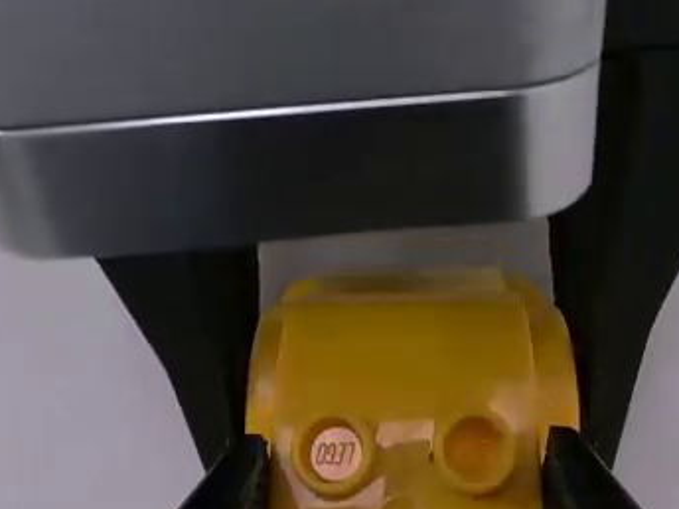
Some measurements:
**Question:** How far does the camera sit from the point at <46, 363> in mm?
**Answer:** 173

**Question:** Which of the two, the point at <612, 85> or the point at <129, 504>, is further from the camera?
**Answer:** point at <129, 504>

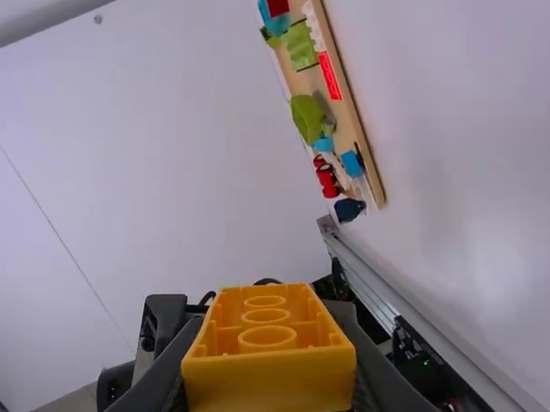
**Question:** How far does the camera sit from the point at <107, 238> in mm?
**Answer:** 806

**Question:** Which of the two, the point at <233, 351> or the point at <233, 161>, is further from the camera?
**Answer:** point at <233, 161>

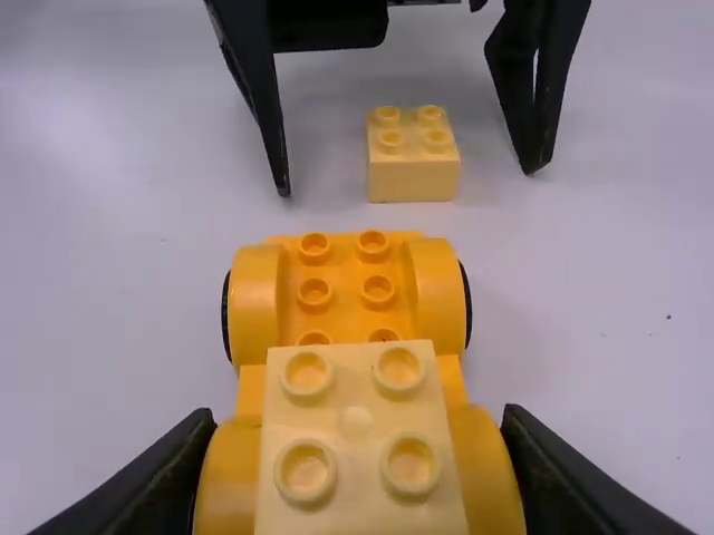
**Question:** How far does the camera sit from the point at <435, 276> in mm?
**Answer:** 105

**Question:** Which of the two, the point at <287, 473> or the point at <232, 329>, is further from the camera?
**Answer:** point at <232, 329>

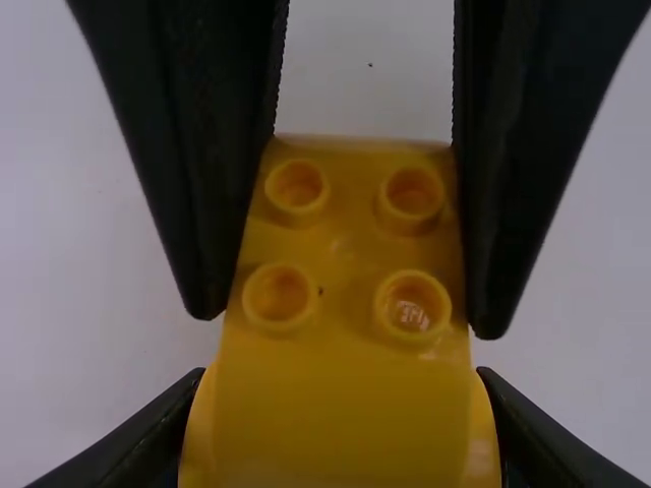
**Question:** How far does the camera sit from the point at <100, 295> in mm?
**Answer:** 114

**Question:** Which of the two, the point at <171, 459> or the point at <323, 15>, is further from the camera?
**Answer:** point at <323, 15>

